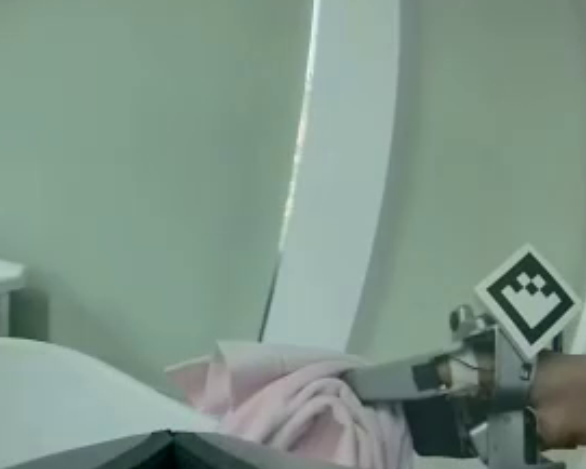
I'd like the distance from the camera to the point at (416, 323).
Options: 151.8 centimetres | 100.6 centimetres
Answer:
100.6 centimetres
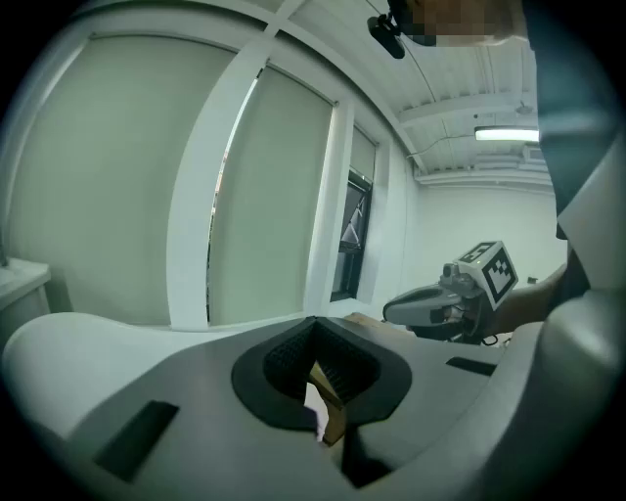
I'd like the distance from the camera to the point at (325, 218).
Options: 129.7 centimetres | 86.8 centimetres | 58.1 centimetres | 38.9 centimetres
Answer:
129.7 centimetres
